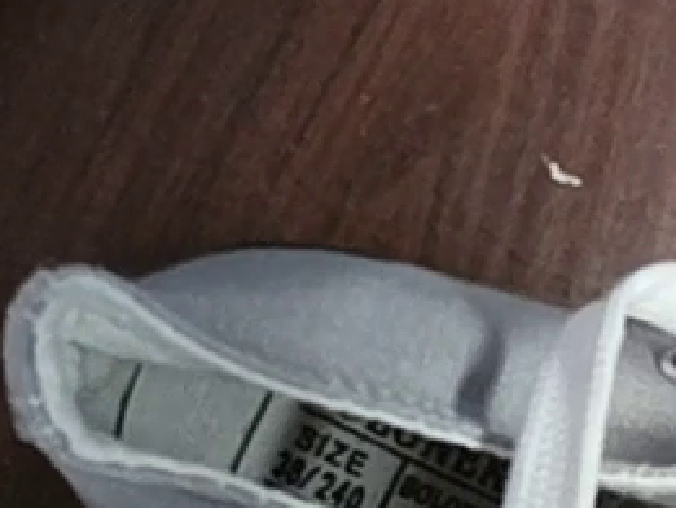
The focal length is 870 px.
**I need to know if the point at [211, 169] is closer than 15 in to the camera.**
Yes.

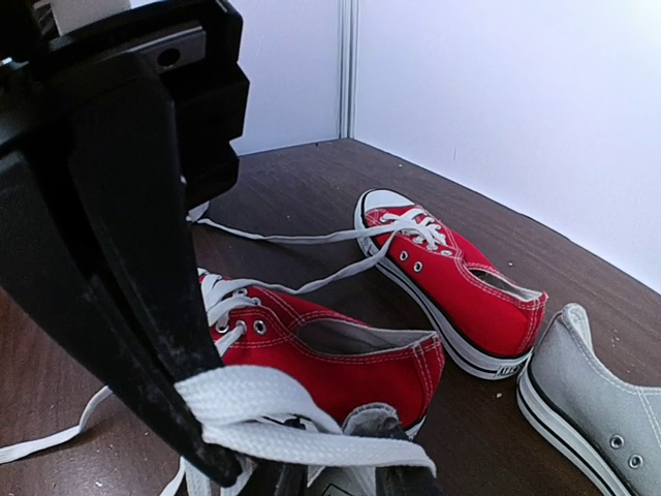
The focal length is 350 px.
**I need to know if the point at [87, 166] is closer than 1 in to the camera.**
No.

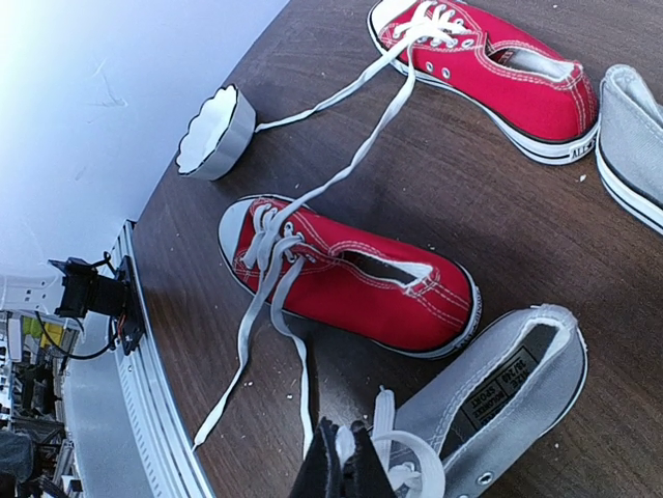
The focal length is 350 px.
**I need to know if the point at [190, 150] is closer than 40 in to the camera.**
Yes.

